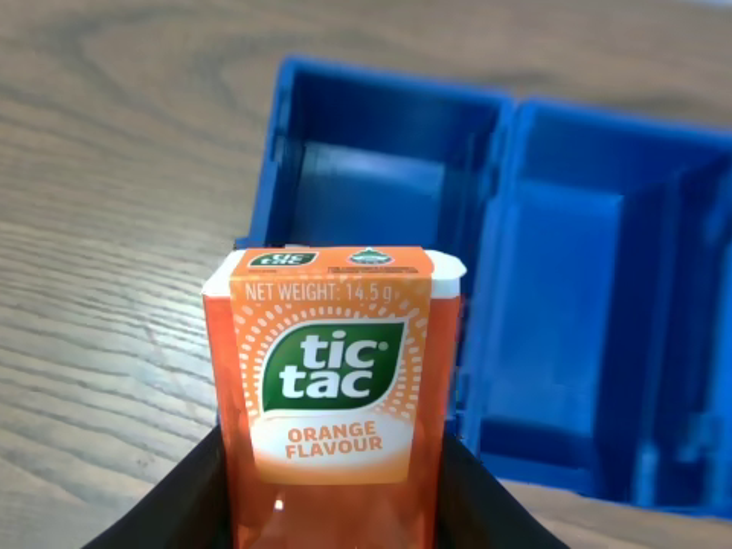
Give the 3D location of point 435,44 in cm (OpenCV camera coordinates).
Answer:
(4.1, -13.7, 29.9)

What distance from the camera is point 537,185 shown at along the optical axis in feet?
0.96

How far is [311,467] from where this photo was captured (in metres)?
0.08

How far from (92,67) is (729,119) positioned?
37.9 centimetres

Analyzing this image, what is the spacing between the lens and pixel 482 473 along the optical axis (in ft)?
0.25

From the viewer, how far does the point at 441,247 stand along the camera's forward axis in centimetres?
27.1

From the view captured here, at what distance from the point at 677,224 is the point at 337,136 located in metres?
0.17

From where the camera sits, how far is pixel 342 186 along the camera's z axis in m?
0.28

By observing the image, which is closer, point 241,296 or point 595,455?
point 241,296

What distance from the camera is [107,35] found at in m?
0.28

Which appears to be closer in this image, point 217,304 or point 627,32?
point 217,304

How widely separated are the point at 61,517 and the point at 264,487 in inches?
9.82

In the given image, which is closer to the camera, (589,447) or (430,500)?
(430,500)

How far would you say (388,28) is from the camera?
297mm

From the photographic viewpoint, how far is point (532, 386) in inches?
11.17

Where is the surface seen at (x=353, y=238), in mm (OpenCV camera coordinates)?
(-8, -20, 282)

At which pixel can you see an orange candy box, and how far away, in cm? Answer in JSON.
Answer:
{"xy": [337, 374], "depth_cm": 7.5}

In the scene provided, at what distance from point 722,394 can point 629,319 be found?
0.07 meters
